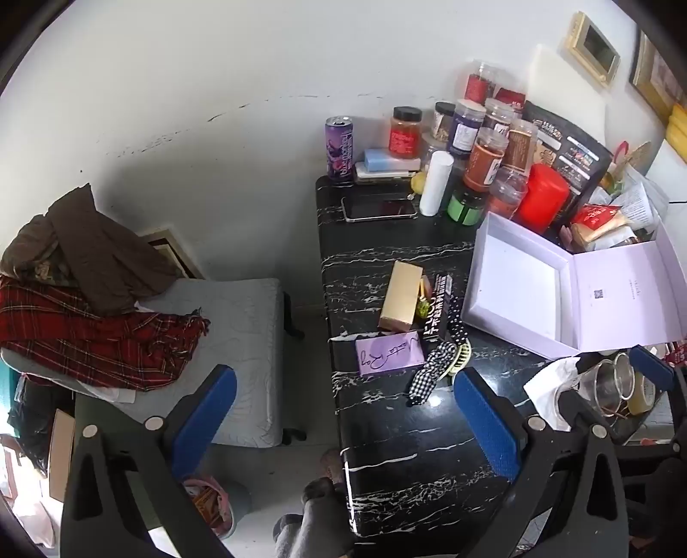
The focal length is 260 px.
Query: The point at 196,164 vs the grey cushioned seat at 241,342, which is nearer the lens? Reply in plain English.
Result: Of the grey cushioned seat at 241,342 and the point at 196,164, the one nearer the lens is the point at 196,164.
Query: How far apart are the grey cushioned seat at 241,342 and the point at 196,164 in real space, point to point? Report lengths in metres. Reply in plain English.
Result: The grey cushioned seat at 241,342 and the point at 196,164 are 0.471 metres apart.
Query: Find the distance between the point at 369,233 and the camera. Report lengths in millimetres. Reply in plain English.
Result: The estimated depth of the point at 369,233 from the camera is 479 millimetres.
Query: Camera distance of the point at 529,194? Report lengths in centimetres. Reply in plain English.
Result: The depth of the point at 529,194 is 41.5 centimetres.
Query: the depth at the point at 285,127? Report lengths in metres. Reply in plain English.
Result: Looking through the camera, the point at 285,127 is about 0.468 metres away.
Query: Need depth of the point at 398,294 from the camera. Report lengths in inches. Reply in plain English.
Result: Along the camera's viewing axis, the point at 398,294 is 14.6 inches out.
